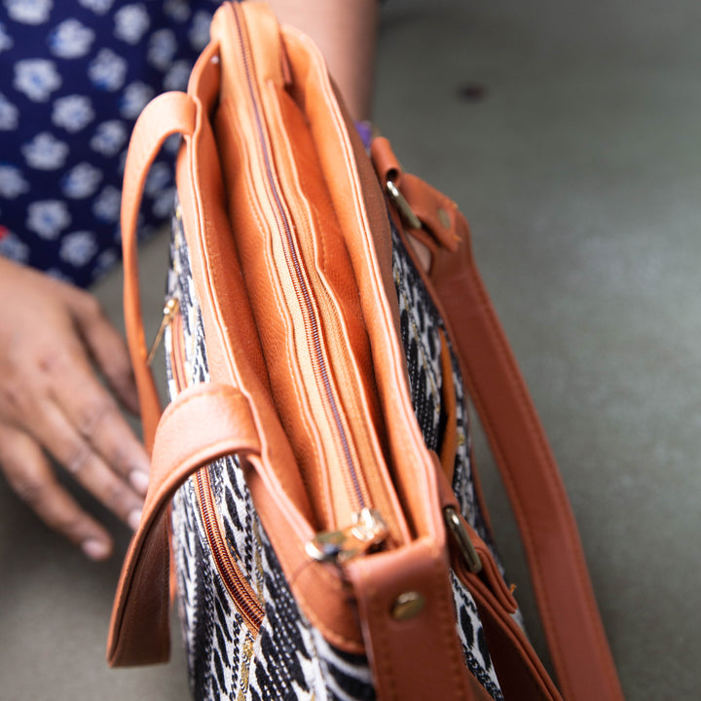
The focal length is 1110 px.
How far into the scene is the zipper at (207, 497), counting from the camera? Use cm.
Roughly 44.7 cm.

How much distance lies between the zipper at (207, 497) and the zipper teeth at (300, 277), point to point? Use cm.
Roughly 9.7 cm.

